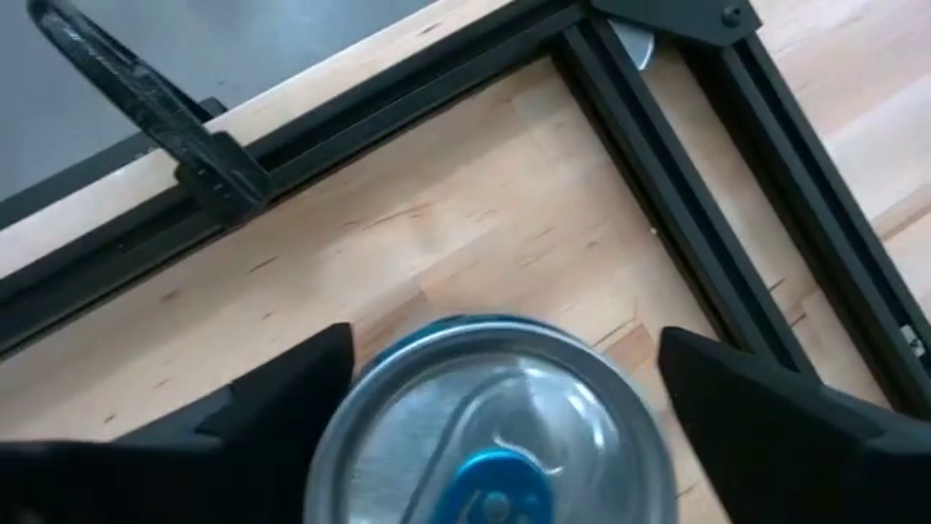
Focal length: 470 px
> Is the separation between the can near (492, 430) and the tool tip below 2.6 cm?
No.
